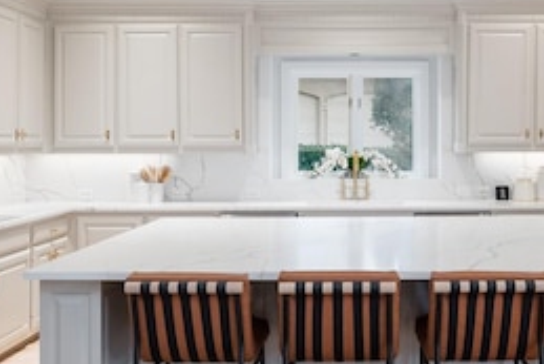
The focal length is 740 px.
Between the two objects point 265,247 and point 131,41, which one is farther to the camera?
point 131,41

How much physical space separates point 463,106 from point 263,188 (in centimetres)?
173

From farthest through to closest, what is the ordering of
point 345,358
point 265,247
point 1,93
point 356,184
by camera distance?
point 356,184, point 1,93, point 265,247, point 345,358

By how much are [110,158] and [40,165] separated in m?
0.56

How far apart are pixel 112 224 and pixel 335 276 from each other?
11.1 feet

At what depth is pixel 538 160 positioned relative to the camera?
19.9 ft

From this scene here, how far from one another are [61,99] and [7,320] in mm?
1890

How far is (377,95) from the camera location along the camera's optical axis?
6.23 meters

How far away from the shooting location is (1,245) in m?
4.46

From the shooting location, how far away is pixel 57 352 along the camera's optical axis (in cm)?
266

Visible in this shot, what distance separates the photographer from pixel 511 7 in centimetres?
567

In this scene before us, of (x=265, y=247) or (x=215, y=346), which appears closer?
(x=215, y=346)

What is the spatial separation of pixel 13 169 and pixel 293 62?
7.89 ft

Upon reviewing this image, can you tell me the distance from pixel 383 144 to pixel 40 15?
2.92 meters

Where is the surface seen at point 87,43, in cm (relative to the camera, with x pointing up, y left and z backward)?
(108, 144, -577)

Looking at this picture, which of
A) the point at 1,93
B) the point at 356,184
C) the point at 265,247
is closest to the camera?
the point at 265,247

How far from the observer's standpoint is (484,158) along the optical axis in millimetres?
6071

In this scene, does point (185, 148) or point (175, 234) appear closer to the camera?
point (175, 234)

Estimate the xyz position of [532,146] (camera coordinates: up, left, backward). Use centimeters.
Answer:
(28, -202, -576)

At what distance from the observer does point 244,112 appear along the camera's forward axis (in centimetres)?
575

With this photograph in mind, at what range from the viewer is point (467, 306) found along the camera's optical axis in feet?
8.06

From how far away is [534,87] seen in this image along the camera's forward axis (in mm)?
5710

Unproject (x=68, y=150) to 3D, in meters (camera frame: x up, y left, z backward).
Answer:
(0.25, 1.59, -5.82)
